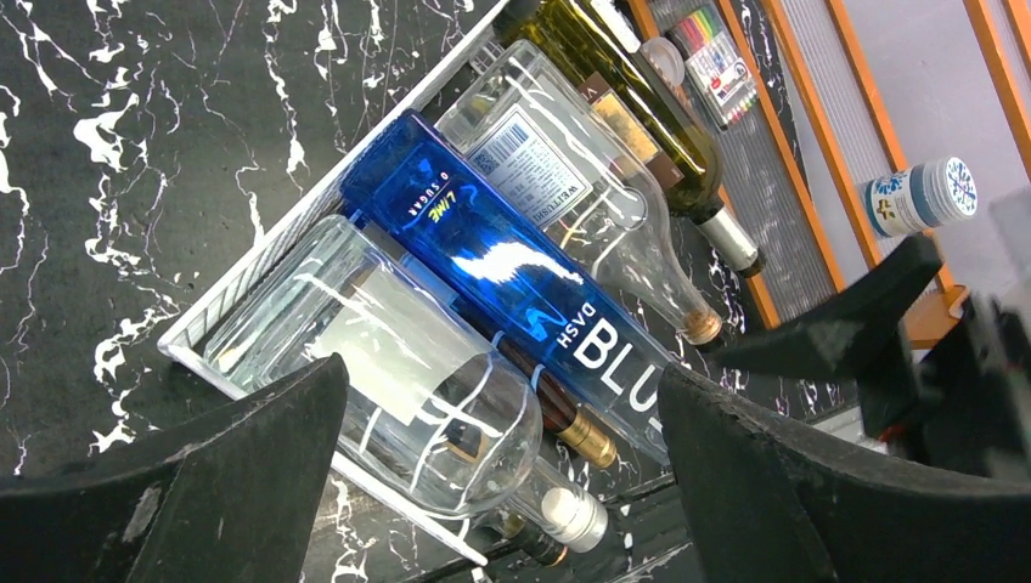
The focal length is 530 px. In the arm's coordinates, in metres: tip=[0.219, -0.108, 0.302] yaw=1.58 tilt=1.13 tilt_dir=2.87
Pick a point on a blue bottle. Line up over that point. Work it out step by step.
Blue bottle: at (413, 188)
Where the gripper would land: (305, 378)
Offset right in the picture ≈ 0.019 m
Offset up in the picture ≈ 0.096 m
Picture right, in the arm's axes = (cos(yaw), sin(yaw)) = (cos(1.58), sin(1.58)) = (-0.009, 1.000)
Picture up, in the arm's axes = (-sin(yaw), cos(yaw)) = (-1.000, -0.009)
Move = offset right × picture right + offset up × picture up = 0.019 × (-0.009, 1.000) + 0.096 × (-1.000, -0.009) = (-0.096, 0.018) m
Target = tip + move = (0.219, -0.108) + (-0.096, 0.018) = (0.123, -0.090) m
Distance to move = √((-0.096)² + 0.018²) = 0.098 m
Lined up already (within 0.02 m)? 0.098 ≥ 0.02, so no
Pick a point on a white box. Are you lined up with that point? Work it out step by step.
White box: at (320, 203)
Where the gripper would land: (305, 378)
Offset right in the picture ≈ -0.024 m, after correcting for the viewing angle (in raw pixels, the point is right of the landing spot)
Offset up in the picture ≈ 0.087 m
Picture right, in the arm's axes = (cos(yaw), sin(yaw)) = (cos(1.58), sin(1.58)) = (-0.009, 1.000)
Picture up, in the arm's axes = (-sin(yaw), cos(yaw)) = (-1.000, -0.009)
Move = offset right × picture right + offset up × picture up = -0.024 × (-0.009, 1.000) + 0.087 × (-1.000, -0.009) = (-0.087, -0.025) m
Target = tip + move = (0.219, -0.108) + (-0.087, -0.025) = (0.132, -0.133) m
Distance to move = √((-0.087)² + (-0.025)²) = 0.091 m
Lined up (within 0.02 m)? 0.091 ≥ 0.02, so no
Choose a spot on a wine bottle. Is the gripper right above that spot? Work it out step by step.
Wine bottle: at (520, 124)
Where the gripper would land: (305, 378)
Offset right in the picture ≈ 0.076 m
Offset up in the picture ≈ 0.142 m
Picture right, in the arm's axes = (cos(yaw), sin(yaw)) = (cos(1.58), sin(1.58)) = (-0.009, 1.000)
Picture up, in the arm's axes = (-sin(yaw), cos(yaw)) = (-1.000, -0.009)
Move = offset right × picture right + offset up × picture up = 0.076 × (-0.009, 1.000) + 0.142 × (-1.000, -0.009) = (-0.143, 0.075) m
Target = tip + move = (0.219, -0.108) + (-0.143, 0.075) = (0.076, -0.033) m
Distance to move = √((-0.143)² + 0.075²) = 0.161 m
Lined up (within 0.02 m)? 0.161 ≥ 0.02, so no
